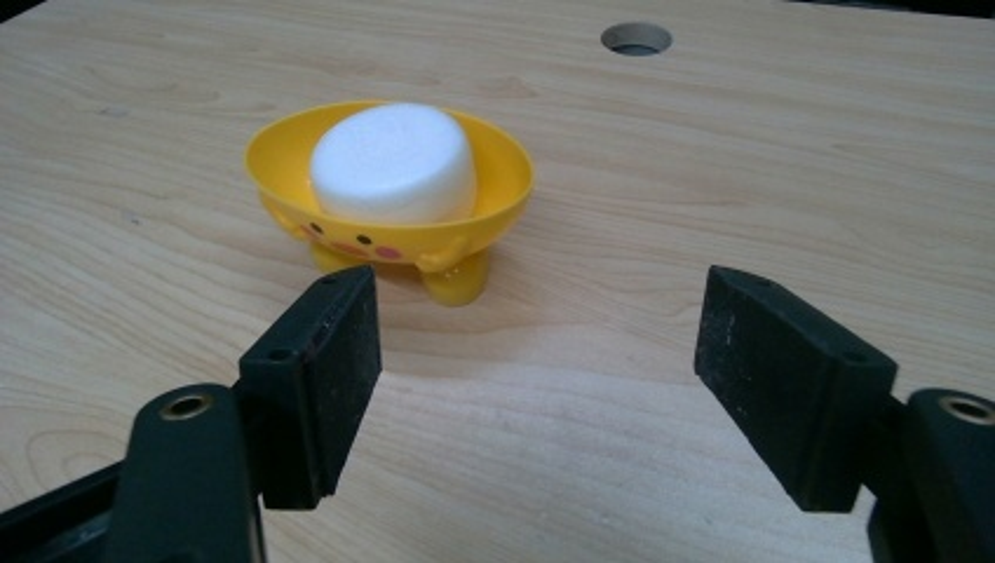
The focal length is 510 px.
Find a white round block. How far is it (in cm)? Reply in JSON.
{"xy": [395, 160], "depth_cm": 19.2}
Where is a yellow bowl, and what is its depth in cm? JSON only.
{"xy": [501, 174], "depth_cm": 21.4}
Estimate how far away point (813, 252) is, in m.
0.233
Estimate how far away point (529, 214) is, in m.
0.260
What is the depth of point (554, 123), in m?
0.307
